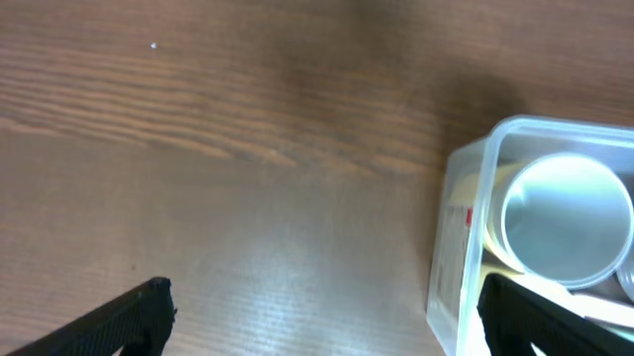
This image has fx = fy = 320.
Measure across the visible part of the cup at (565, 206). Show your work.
Actual size: about 7.6 cm
Edges: (539, 275), (586, 156)
Size in pixels = sqrt((586 - 539)^2 + (275 - 156)^2) = 128 px
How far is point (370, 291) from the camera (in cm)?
29.6
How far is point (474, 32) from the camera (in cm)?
29.9
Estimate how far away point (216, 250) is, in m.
0.296
